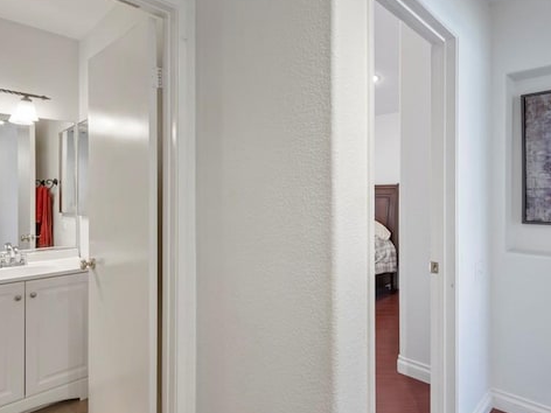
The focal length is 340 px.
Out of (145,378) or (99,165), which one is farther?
(99,165)

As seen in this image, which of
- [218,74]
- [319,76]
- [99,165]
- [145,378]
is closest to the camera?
[319,76]

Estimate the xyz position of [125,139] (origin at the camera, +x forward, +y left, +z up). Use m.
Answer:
(1.69, 0.72, 0.33)

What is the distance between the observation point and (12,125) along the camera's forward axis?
256cm

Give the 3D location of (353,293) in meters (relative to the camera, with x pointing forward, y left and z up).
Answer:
(1.02, -0.23, -0.26)

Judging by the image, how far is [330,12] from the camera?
3.06 feet

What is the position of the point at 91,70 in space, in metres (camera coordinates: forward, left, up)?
(2.02, 1.06, 0.80)

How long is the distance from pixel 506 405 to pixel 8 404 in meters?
3.03

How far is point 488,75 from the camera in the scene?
2.07 metres

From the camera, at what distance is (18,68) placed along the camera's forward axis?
2.54 meters

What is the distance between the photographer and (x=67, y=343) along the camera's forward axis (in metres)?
2.40

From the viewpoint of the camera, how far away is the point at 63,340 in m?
2.39

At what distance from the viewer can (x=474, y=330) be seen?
1947mm

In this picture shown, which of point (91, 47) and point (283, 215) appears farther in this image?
point (91, 47)

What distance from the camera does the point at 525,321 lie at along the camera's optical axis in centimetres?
208

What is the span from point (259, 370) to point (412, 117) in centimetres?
214

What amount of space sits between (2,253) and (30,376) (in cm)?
86

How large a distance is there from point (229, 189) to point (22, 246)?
7.12 ft

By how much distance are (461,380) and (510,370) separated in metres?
0.64

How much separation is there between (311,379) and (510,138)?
2.07m

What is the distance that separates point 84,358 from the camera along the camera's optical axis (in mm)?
2479

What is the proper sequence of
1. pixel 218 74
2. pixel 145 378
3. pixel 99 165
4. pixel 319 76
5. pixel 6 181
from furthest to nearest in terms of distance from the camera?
pixel 6 181
pixel 99 165
pixel 145 378
pixel 218 74
pixel 319 76

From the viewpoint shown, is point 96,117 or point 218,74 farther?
point 96,117
